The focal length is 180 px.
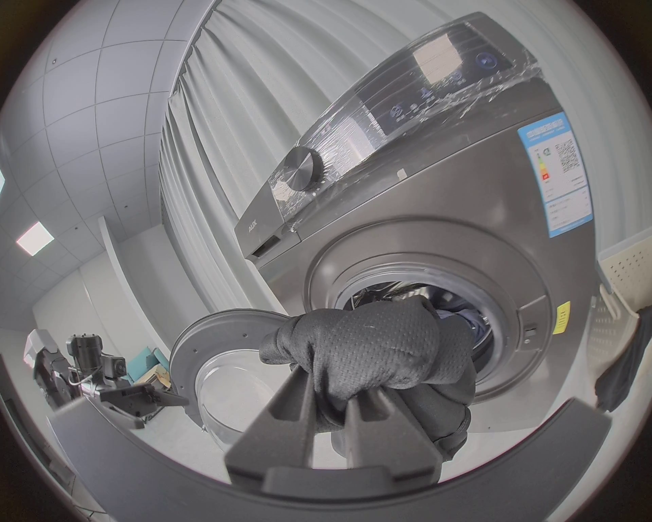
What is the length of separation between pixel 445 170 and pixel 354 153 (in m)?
0.10

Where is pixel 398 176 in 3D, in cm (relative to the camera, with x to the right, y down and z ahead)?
(7.6, -8.9, 16.7)

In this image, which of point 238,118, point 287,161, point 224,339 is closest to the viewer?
point 287,161

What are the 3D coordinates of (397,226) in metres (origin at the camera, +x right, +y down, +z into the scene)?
(0.086, -0.041, 0.203)

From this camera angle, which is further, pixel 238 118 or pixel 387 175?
pixel 238 118

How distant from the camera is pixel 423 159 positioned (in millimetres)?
145

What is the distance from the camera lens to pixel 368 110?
147 mm

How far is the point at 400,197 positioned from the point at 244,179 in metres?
1.08

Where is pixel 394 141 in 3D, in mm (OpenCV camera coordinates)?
(66, -117, 146)

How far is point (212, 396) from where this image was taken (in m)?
0.29

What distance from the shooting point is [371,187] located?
18.9 centimetres

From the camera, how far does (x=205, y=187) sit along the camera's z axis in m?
1.19

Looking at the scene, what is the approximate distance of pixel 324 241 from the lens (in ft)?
0.88

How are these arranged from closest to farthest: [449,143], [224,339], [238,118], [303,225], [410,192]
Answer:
[449,143], [410,192], [303,225], [224,339], [238,118]

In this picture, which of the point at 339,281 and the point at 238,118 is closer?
the point at 339,281

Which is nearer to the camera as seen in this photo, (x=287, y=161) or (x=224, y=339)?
(x=287, y=161)

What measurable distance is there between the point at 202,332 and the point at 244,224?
0.847 feet

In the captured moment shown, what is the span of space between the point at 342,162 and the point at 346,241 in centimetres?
11.0

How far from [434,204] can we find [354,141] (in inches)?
4.30

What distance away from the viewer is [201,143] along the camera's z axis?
1092 mm

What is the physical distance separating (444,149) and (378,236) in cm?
12.8

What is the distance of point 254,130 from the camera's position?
79.4cm

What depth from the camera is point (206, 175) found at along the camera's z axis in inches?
44.74
